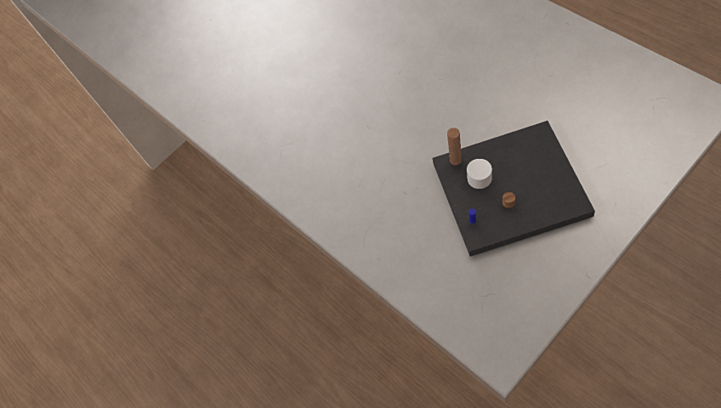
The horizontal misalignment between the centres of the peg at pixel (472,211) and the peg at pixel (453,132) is 97 mm.
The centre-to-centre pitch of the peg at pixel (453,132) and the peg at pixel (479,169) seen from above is 44 mm.
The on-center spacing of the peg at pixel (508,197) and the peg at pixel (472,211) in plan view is 53 mm.
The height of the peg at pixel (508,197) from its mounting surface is 14 mm.
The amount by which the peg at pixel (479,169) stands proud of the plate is 24 mm.
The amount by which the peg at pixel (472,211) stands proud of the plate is 25 mm.
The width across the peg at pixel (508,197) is 16 mm.
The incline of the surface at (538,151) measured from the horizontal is 0°.
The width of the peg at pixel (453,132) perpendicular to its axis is 16 mm.
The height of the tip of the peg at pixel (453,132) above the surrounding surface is 67 mm.
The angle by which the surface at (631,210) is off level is 0°.
